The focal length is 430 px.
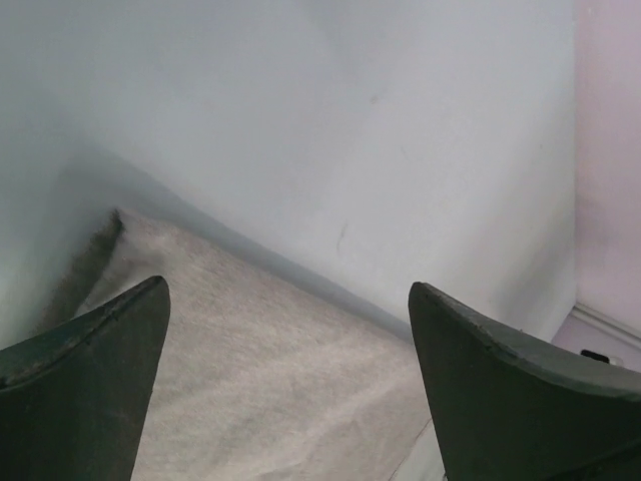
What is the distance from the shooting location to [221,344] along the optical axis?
0.661 feet

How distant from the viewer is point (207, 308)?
185 mm

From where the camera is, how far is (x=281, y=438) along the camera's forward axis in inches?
11.35

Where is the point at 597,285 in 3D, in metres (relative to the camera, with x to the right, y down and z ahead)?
(0.496, 0.080, 0.802)

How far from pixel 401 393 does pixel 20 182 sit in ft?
1.24

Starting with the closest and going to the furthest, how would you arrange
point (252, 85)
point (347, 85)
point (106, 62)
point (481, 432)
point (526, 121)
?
point (481, 432), point (106, 62), point (252, 85), point (347, 85), point (526, 121)

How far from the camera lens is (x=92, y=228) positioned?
0.443 ft

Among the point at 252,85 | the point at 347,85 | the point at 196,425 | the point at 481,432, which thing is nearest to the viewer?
the point at 481,432

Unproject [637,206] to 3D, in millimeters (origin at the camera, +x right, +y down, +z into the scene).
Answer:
(360, -38, 511)

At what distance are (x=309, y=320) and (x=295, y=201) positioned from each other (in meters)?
0.08

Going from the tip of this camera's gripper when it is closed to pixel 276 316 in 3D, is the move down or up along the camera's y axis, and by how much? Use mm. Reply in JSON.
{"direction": "down", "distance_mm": 21}

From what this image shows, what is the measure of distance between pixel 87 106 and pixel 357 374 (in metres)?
0.27

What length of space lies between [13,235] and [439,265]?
29.1 centimetres

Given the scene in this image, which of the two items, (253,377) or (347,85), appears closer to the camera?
(347,85)

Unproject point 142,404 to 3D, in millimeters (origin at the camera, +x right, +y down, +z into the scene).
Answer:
(-52, 48, 122)

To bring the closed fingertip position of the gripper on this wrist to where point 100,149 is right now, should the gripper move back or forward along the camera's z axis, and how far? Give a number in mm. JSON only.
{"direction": "back", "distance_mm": 23}

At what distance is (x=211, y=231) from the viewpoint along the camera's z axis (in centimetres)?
17.1

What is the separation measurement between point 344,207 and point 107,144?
12.5 cm

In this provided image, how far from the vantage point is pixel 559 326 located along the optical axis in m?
0.94

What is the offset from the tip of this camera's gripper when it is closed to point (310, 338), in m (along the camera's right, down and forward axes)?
(0.005, 0.039, 0.106)

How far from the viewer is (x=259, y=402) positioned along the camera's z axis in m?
0.25

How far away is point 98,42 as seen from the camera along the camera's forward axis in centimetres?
11.4

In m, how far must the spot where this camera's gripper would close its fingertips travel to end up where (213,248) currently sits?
0.04

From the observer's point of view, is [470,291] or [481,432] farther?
[470,291]

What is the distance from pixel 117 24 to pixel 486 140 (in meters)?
0.26

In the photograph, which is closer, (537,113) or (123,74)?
(123,74)

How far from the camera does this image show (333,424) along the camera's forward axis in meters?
0.34
